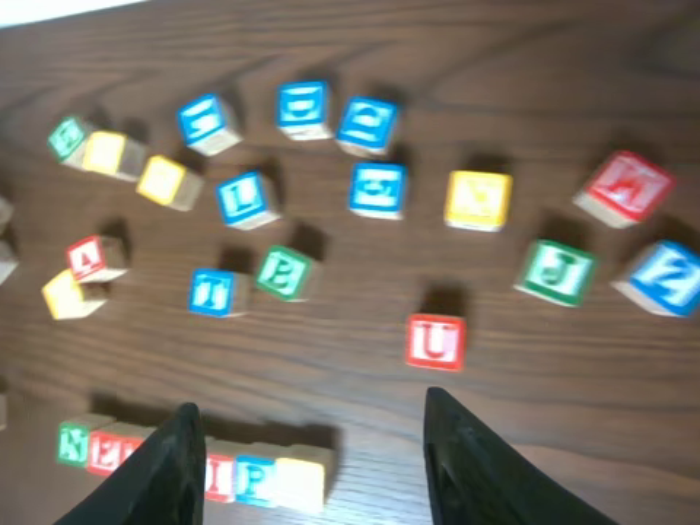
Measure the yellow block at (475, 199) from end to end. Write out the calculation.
Real size ≈ 3.3 cm
Edges: (448, 197), (507, 203)
Size in the image = √((507 - 448)² + (203 - 197)²) = 59 px
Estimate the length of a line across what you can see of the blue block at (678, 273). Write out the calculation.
Real size ≈ 3.1 cm
Edges: (657, 303), (693, 253)
Size in the image = √((693 - 657)² + (303 - 253)²) = 62 px
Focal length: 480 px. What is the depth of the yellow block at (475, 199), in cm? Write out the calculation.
Depth = focal length × real size / size in the image = 480 × 3.3 / 59 = 26.8 cm
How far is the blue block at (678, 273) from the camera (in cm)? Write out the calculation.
Depth = focal length × real size / size in the image = 480 × 3.1 / 62 = 24.0 cm
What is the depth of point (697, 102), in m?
0.27
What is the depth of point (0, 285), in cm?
43.4
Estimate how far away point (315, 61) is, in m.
0.35
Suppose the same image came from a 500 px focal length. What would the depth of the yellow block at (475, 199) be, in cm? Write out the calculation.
Depth = focal length × real size / size in the image = 500 × 3.3 / 59 = 28.0 cm
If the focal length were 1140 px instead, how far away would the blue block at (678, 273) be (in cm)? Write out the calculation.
Depth = focal length × real size / size in the image = 1140 × 3.1 / 62 = 57.0 cm
